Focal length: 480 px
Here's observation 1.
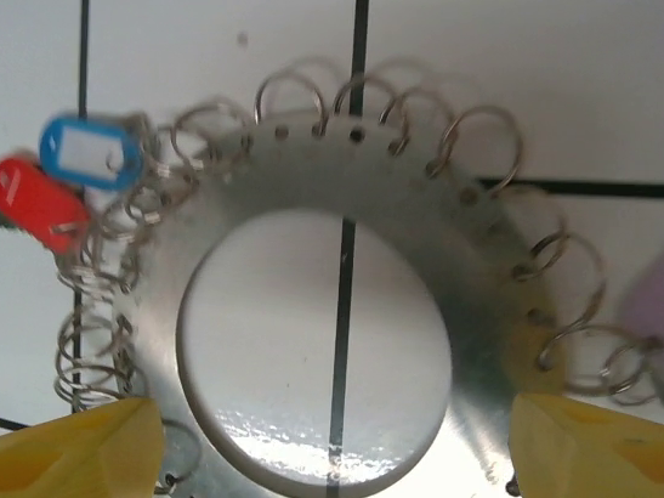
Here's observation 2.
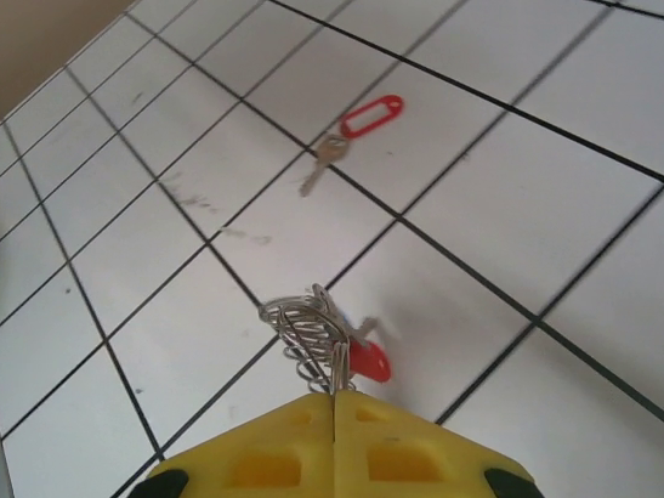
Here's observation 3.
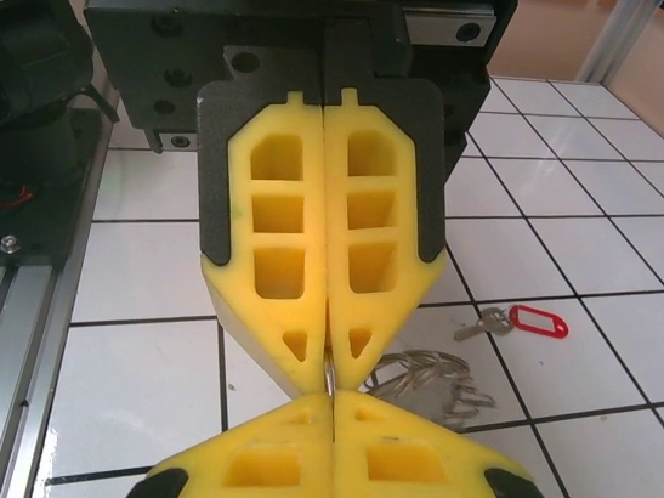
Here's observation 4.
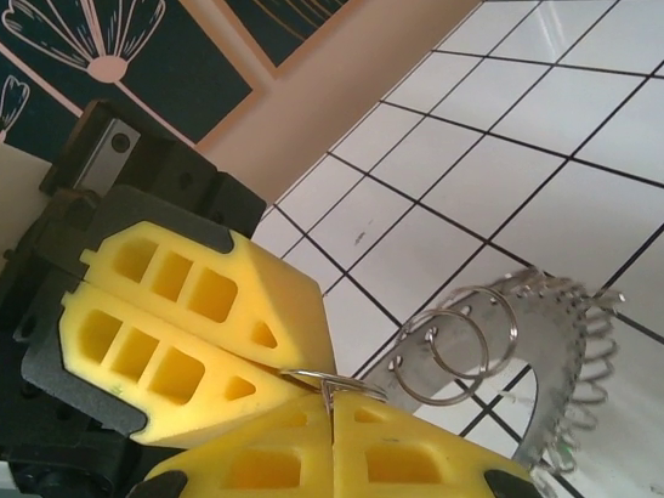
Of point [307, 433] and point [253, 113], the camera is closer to point [307, 433].
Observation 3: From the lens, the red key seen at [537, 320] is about 38.5 cm away.
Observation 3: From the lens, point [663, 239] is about 49.2 cm away.
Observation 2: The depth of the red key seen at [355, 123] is 34.6 cm.
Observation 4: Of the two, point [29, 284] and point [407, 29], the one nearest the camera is point [29, 284].
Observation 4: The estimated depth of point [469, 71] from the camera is 56.8 cm.
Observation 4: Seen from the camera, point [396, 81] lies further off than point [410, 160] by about 13.4 cm.
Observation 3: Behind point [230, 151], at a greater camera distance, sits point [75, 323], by 21.7 cm.
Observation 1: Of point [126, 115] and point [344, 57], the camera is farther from point [126, 115].
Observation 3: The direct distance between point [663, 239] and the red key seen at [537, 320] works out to 21.6 cm.
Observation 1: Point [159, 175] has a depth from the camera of 15.7 cm.
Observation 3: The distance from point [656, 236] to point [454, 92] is 46.7 cm.
